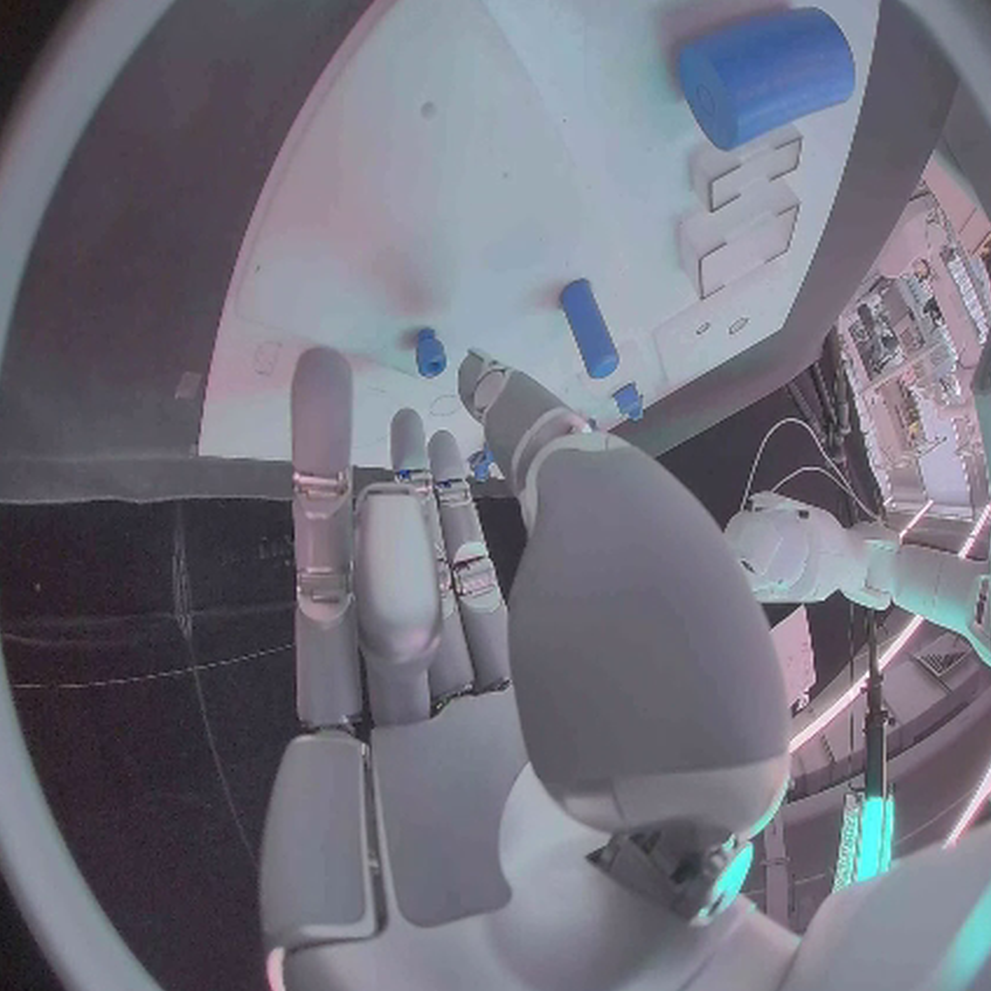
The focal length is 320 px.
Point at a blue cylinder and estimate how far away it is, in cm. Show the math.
Position in the image: (590, 328)
Edges: (572, 284), (606, 374)
Size in pixels = sqrt((606 - 572)**2 + (374 - 284)**2) = 96 px
Actual size ~ 4.0 cm
Distance from the camera = focal length * actual size / size in pixels = 320 * 4.0 / 96 = 13.3 cm
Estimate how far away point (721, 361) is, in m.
0.326
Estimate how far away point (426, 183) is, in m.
0.082
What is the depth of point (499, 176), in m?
0.089
